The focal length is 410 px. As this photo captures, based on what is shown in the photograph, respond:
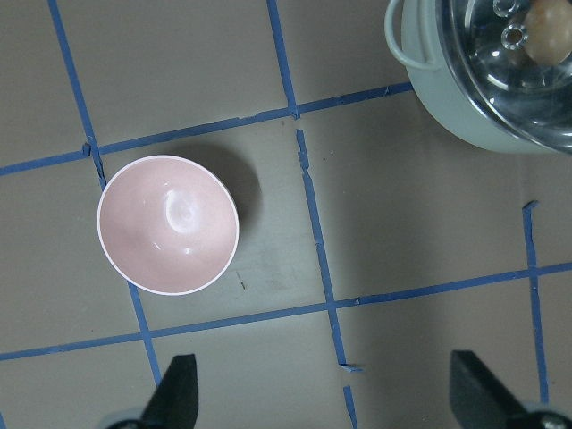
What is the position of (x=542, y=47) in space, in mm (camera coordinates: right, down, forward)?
(226, -150, 368)

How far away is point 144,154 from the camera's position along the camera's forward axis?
1.584ft

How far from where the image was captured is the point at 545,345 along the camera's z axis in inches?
19.67

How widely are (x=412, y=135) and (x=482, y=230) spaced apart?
0.14 m

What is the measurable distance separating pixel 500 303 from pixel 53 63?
23.15 inches

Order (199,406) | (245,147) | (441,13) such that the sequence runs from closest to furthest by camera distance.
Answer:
(441,13) → (245,147) → (199,406)

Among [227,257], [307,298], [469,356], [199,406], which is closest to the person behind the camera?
[469,356]

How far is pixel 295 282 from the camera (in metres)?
0.50

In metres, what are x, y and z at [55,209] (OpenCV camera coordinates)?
(-0.282, -0.008, 0.503)

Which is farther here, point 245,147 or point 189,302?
point 189,302

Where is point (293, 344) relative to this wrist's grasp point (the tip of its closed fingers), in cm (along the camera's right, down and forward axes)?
(-0.6, 10.4, 35.9)

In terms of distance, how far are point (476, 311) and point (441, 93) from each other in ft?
0.90

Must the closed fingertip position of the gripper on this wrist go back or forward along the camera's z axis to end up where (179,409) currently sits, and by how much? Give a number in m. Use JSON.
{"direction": "back", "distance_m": 0.037}

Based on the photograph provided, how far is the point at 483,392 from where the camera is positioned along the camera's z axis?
0.12 m

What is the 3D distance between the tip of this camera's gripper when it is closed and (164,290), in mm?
317

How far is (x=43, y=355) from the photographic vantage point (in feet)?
1.79

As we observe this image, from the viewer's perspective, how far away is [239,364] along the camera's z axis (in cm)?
53.0

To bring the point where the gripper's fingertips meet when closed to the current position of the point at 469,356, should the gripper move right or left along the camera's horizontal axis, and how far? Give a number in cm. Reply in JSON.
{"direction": "right", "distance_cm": 4.9}

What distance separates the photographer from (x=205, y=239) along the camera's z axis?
1.575ft

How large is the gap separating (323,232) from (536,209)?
242 mm

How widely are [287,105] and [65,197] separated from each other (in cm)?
28.8

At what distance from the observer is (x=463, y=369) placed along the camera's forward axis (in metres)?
0.14

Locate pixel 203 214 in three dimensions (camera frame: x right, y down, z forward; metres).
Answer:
(-0.097, -0.002, 0.475)

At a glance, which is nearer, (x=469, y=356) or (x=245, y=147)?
(x=469, y=356)

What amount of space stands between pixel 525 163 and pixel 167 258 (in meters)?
0.42

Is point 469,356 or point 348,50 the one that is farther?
point 348,50

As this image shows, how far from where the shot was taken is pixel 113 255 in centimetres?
43.8
